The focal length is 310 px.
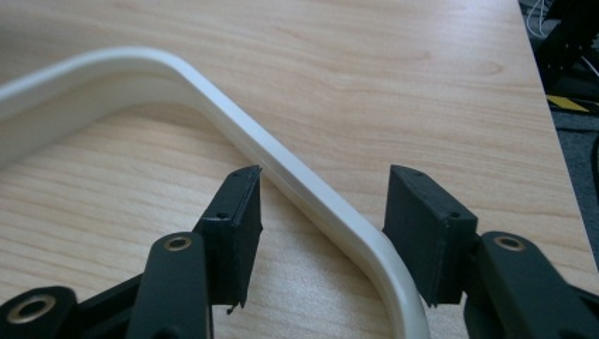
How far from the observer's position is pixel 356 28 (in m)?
0.201

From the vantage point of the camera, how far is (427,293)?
0.076 meters

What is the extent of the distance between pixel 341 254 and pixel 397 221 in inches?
1.44

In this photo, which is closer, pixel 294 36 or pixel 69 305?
pixel 69 305

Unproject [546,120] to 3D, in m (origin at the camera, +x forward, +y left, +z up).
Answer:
(0.160, -0.130, 0.025)

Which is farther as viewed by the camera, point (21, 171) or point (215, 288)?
point (21, 171)

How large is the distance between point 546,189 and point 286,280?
123 mm

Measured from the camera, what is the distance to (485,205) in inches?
5.22

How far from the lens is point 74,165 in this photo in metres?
0.139

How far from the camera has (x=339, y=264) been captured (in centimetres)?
11.8

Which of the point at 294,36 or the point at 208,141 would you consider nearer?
the point at 208,141

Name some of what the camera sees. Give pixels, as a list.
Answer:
- white hoop [283,173]

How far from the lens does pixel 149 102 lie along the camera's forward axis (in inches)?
6.33

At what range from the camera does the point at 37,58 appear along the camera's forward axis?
0.179m

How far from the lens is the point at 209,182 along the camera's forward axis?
0.446ft

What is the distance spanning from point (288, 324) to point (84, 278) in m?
0.077

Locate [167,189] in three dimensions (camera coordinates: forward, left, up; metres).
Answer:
(0.133, 0.057, -0.009)

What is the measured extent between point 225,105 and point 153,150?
46mm
